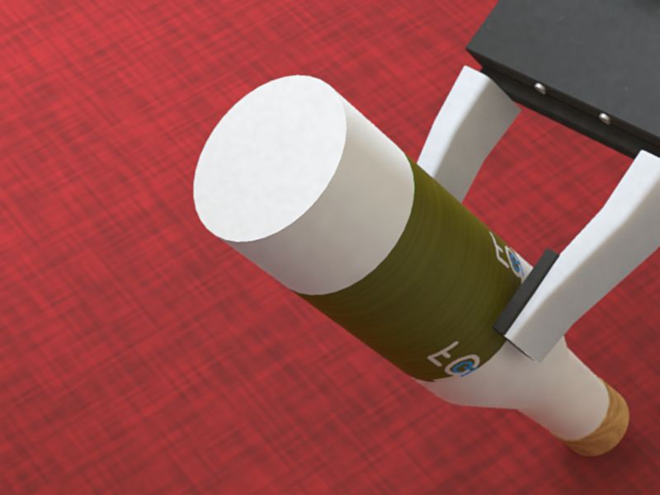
From pixel <624, 266> to the bottle @ <388, 256> it is ten centimetres.
From pixel <188, 187> to pixel <25, 346> it is eleven centimetres.
From pixel <411, 385> to pixel <351, 161> it is twenty-three centimetres.
From pixel <425, 336> to pixel <204, 169> it is ten centimetres.
Pixel <351, 161> sits fifty-four centimetres from the camera.
